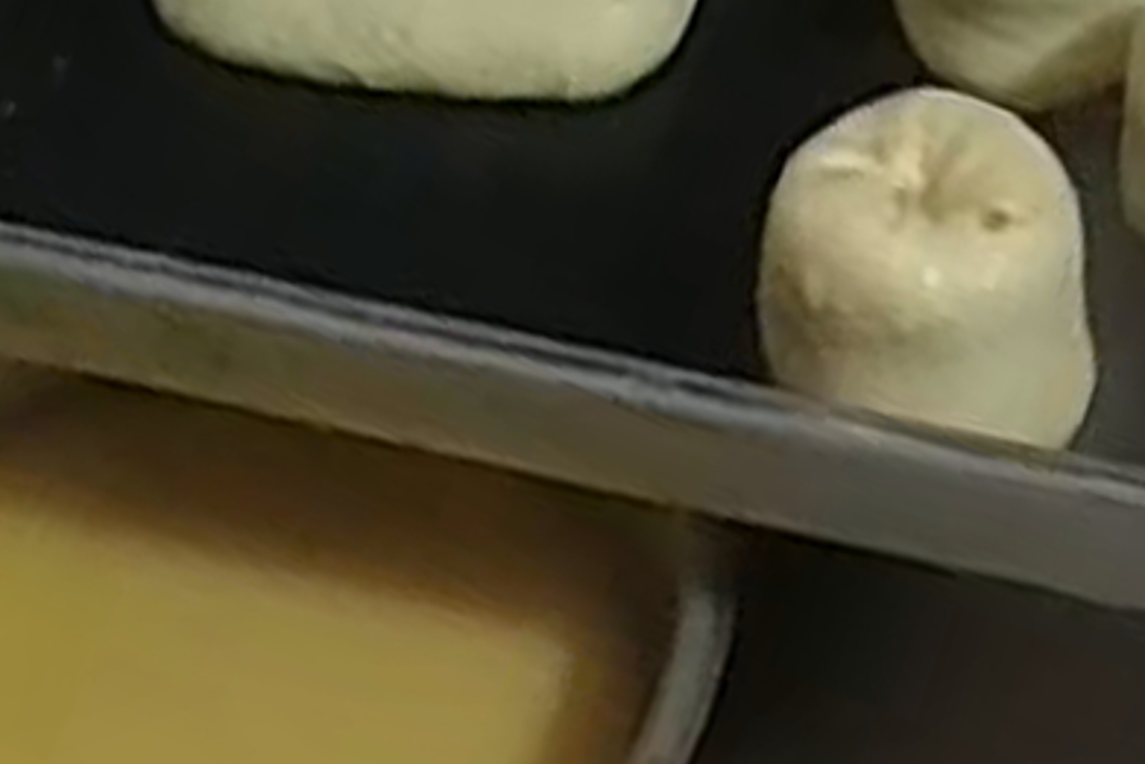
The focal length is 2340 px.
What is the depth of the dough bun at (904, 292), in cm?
39.8
